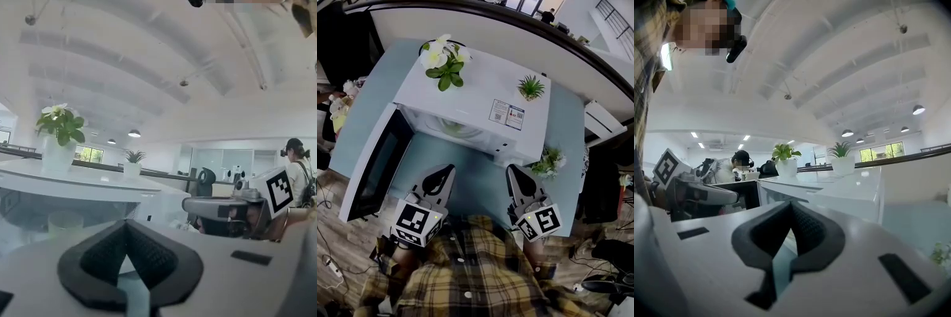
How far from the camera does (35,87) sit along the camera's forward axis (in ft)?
7.727

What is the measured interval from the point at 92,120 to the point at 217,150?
18.136 ft

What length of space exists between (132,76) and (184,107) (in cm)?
217.6

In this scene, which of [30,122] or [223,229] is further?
[30,122]

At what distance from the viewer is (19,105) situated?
6.633ft

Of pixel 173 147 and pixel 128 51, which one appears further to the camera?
pixel 173 147

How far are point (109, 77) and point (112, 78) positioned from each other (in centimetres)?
7.6

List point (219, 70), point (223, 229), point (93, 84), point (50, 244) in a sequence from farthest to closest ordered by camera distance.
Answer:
point (93, 84)
point (219, 70)
point (223, 229)
point (50, 244)

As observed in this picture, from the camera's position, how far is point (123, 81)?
3149 mm

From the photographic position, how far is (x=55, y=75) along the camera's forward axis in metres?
2.300

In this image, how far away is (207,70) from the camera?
2.638 m

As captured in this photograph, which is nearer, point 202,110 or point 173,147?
point 202,110

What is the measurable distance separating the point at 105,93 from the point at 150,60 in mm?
1933

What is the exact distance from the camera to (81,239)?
58 mm

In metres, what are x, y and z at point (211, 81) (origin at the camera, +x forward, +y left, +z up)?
(2.975, -1.545, 2.019)

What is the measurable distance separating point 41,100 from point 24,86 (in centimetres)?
109.6

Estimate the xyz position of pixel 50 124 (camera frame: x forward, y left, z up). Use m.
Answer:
(0.160, 0.198, 0.068)

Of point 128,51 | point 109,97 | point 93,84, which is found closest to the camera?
point 128,51

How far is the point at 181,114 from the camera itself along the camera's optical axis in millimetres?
4438

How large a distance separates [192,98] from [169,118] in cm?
127.1

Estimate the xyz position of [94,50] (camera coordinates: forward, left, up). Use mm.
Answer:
(2015, 1341, 2672)

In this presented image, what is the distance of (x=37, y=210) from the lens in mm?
261

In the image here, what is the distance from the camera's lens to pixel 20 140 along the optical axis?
247.2cm
